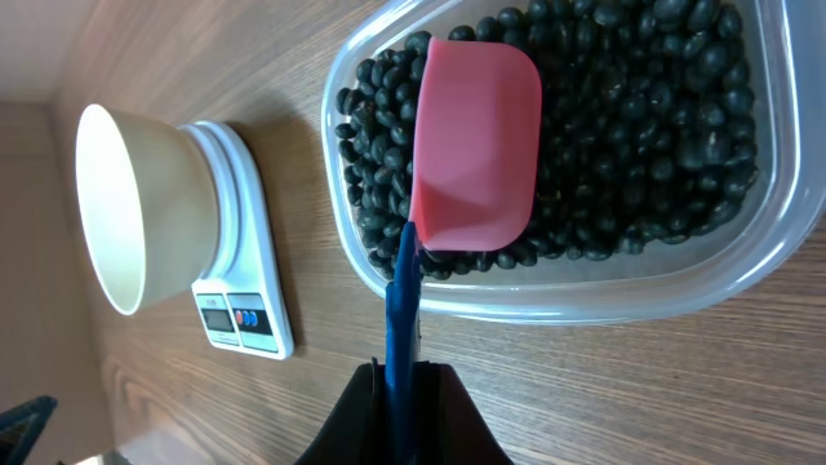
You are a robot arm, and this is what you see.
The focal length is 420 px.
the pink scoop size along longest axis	66 millimeters
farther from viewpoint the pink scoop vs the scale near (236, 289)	The scale
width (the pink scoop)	40 millimeters
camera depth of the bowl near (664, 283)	112 millimeters
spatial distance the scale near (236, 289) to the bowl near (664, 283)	350 millimeters
